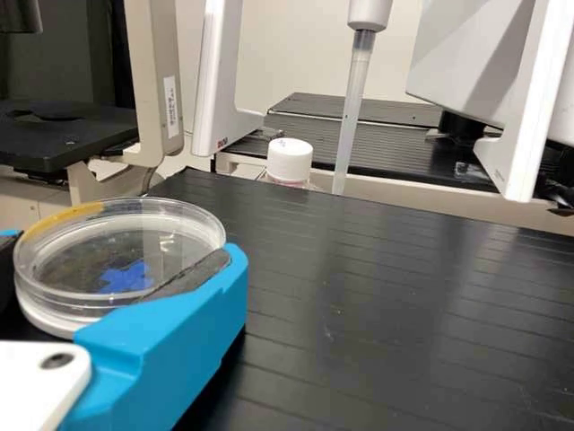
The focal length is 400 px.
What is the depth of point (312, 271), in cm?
22.0
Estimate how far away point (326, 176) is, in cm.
39.2
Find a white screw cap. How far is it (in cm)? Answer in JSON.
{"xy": [290, 154], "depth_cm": 33.2}
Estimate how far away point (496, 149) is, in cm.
37.1
